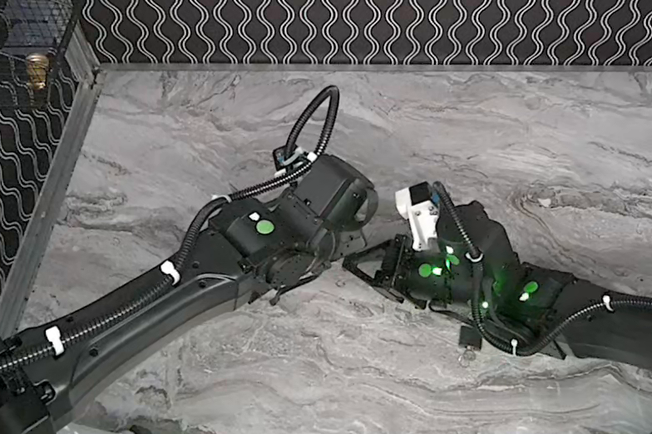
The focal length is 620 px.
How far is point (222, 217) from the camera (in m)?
0.556
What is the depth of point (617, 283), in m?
0.948
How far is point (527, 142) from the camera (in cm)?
110.9
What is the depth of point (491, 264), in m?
0.614
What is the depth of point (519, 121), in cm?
114.4
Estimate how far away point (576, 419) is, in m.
0.827
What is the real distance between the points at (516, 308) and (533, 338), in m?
0.033
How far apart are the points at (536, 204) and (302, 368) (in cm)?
46.5
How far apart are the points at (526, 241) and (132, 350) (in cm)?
68.7
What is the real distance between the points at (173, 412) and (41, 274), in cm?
31.6
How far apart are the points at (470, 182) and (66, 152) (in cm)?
74.1
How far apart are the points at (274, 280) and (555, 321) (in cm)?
27.2
